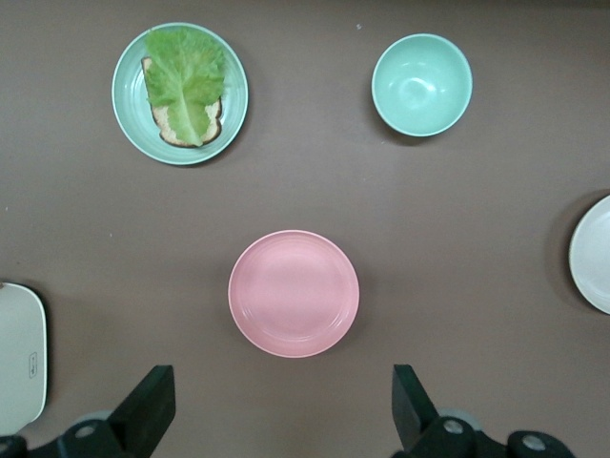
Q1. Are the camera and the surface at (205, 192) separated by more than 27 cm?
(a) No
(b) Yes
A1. b

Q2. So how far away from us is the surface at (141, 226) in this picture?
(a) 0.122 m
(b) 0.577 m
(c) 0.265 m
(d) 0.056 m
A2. b

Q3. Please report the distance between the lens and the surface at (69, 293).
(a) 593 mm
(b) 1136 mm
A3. a

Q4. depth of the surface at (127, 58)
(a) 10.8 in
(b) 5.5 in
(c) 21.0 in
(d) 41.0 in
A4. c

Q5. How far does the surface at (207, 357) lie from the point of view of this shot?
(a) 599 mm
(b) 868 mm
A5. a

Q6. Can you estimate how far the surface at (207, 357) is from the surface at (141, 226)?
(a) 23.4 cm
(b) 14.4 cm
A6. a

